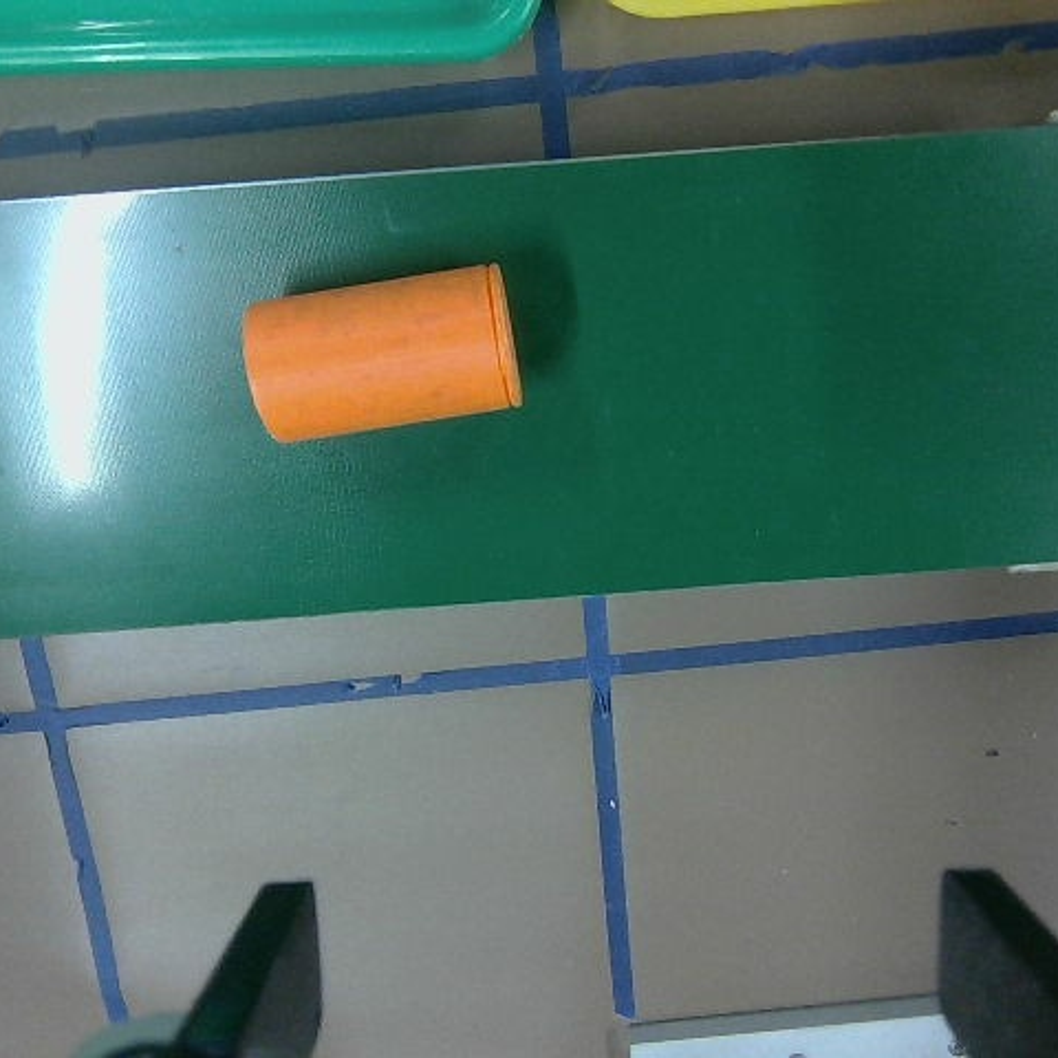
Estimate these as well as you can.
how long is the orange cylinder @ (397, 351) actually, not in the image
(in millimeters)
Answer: 83 millimetres.
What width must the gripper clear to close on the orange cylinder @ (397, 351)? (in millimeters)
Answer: 45 millimetres.
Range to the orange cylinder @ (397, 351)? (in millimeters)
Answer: 316 millimetres.
